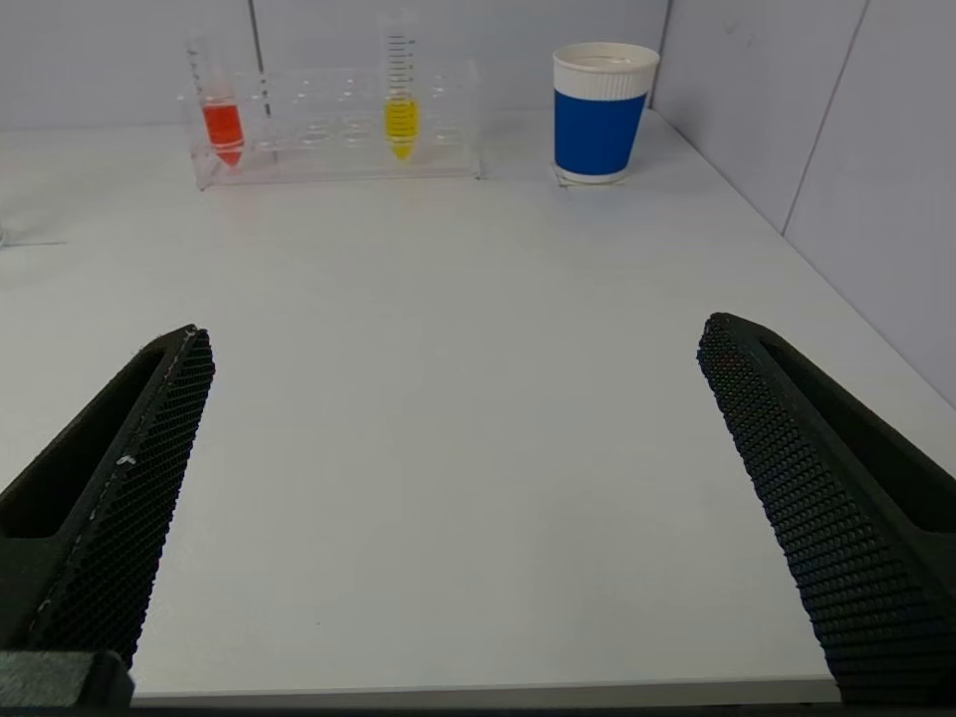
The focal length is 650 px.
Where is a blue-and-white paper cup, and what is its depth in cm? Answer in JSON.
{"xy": [602, 71], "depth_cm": 45.4}
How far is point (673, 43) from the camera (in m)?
0.61
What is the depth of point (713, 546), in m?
0.25
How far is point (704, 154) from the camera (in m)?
0.56
